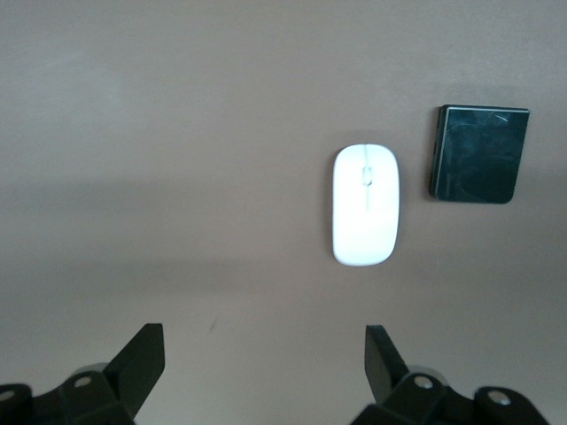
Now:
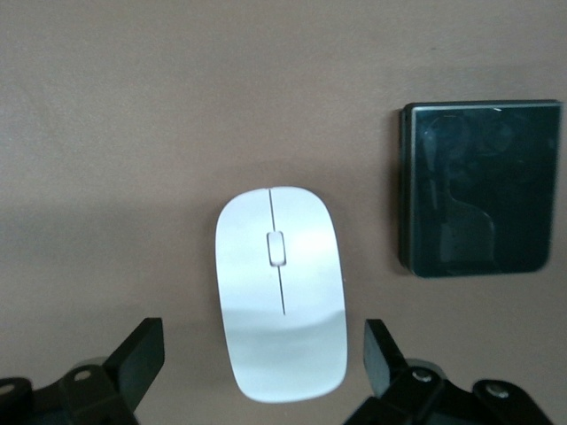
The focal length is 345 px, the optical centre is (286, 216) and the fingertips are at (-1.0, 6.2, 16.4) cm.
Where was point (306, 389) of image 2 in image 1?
[372, 256]
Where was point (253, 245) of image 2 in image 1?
[355, 173]
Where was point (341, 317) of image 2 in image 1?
[397, 215]
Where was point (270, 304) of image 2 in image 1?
[360, 205]
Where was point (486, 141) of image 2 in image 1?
[486, 129]
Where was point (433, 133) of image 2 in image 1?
[457, 122]
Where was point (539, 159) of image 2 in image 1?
[513, 142]
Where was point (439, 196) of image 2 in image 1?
[456, 157]
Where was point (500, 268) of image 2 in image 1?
[484, 200]
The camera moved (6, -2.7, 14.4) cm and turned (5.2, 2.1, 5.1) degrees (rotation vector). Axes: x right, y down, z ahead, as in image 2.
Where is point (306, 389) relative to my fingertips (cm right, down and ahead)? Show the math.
In image 1: (372, 256)
Lens distortion: small
Corrected for the turn = (372, 256) rotated by (-5.2, -2.1, -5.1) degrees = (364, 280)
Shift in y = 280 - 389 = -109 px
Pixels from centre = 280 - 216 = 64 px
Depth = (focal length × move down - pixels from centre × move ahead) / shift = (345 × (-2.7) - 64 × 14.4) / (-109) = (-931.5 - 921.6) / (-109) = -1853.1 / (-109) = 17.0 cm
Right of the camera = (x - centre x) × depth / focal length = (306 - 286) × 17.0 / 345 = 1.0 cm
Down from the camera = (y - centre y) × depth / focal length = (389 - 216) × 17.0 / 345 = 8.5 cm
Offset = (right, down, depth) - fingertips = (1.0, 8.5, 17.0) - (-1.0, 6.2, 16.4) = (2.0, 2.3, 0.6) cm
Would the fingertips close on that exact spot? no
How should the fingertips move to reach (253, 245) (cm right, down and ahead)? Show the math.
In image 1: (355, 173)
Lens distortion: small
Corrected for the turn = (355, 173) rotated by (-5.2, -2.1, -5.1) degrees = (339, 199)
Shift in x = 339 - 253 = 86 px
Pixels from centre = 339 - 286 = 53 px
Depth = (focal length × move right - pixels from centre × move ahead) / shift = (345 × 6 - 53 × 14.4) / 86 = (2070 - 763.2) / 86 = 1306.8 / 86 = 15.2 cm
Right of the camera = (x - centre x) × depth / focal length = (253 - 286) × 15.2 / 345 = -1.5 cm
Down from the camera = (y - centre y) × depth / focal length = (245 - 216) × 15.2 / 345 = 1.3 cm
Offset = (right, down, depth) - fingertips = (-1.5, 1.3, 15.2) - (-1.0, 6.2, 16.4) = (-0.5, -4.9, -1.2) cm
Would the fingertips close on that exact spot? no
